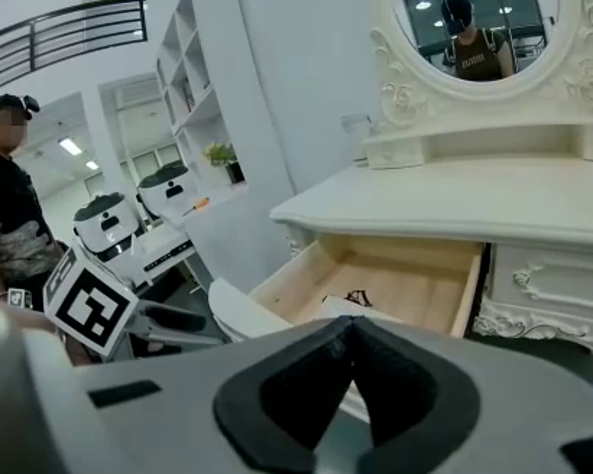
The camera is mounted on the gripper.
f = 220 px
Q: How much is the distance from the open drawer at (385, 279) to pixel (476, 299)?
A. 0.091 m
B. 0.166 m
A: B.
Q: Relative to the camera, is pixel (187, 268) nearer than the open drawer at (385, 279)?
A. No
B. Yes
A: A.
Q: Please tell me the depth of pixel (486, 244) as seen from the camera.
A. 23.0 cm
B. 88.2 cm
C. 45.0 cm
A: A.
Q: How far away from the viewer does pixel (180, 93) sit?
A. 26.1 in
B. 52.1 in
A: B.
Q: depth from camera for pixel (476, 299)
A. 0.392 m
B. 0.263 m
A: B.
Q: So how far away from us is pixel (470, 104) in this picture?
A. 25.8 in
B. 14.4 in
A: B.
